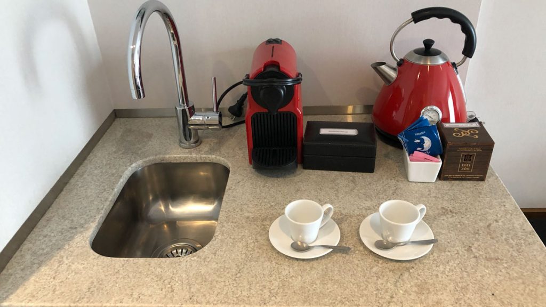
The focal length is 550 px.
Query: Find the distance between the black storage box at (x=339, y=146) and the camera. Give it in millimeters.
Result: About 1143 mm from the camera.
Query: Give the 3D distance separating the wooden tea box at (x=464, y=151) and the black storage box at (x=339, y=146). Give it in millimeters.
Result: They're about 247 mm apart.
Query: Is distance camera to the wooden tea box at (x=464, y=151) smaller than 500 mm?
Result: Nope
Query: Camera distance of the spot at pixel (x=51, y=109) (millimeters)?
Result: 1130 mm, roughly.
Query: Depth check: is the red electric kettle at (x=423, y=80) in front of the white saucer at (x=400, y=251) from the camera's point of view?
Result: Nope
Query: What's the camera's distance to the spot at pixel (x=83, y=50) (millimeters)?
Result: Estimated at 1261 mm.
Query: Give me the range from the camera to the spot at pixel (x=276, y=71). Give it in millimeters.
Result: I'd estimate 1068 mm.
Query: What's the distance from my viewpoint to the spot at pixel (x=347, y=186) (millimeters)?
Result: Close to 1132 mm.
